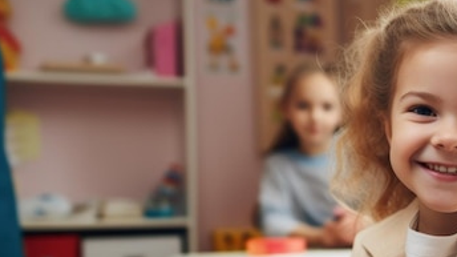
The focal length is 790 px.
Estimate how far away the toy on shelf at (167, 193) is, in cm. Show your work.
Endpoints: (174, 162), (174, 215)
Actual span ~ 16.3 cm
Span in the image = 215 - 162 = 53 px
Depth = focal length * actual span / span in the image = 790 * 16.3 / 53 = 243.0 cm
